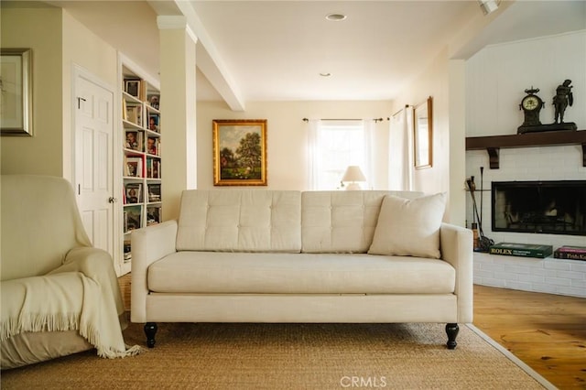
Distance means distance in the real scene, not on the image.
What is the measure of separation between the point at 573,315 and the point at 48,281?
11.0 feet

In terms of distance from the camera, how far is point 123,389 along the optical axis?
1.64 meters

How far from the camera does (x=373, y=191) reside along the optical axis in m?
2.71

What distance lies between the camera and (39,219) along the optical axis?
2193 mm

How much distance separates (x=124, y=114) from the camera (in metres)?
4.16

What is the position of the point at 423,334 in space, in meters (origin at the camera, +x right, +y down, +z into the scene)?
(0.80, 0.85, 2.25)

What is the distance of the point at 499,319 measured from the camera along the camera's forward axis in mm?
2582

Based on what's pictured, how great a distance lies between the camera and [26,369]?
182 centimetres

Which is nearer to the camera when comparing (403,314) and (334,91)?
(403,314)

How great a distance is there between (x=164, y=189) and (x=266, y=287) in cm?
138

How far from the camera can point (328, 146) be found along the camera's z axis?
6488 millimetres

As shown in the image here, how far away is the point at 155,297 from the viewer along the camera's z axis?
203 centimetres

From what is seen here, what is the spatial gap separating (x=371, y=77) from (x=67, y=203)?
4.07 m

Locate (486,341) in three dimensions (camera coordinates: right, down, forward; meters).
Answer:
(1.13, 0.86, 2.14)

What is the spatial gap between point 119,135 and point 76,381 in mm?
2864

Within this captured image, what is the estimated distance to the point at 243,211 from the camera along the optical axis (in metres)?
2.62

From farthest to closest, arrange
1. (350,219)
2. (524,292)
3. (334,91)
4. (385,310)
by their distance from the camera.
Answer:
(334,91) > (524,292) > (350,219) > (385,310)

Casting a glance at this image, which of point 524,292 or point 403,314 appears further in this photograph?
point 524,292

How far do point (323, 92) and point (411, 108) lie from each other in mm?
1468

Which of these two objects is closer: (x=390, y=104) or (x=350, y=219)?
(x=350, y=219)

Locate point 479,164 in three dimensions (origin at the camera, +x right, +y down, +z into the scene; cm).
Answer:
(197, -32, 390)

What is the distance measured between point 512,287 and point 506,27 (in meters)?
2.30

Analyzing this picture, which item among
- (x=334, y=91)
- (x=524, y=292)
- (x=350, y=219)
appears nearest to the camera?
(x=350, y=219)
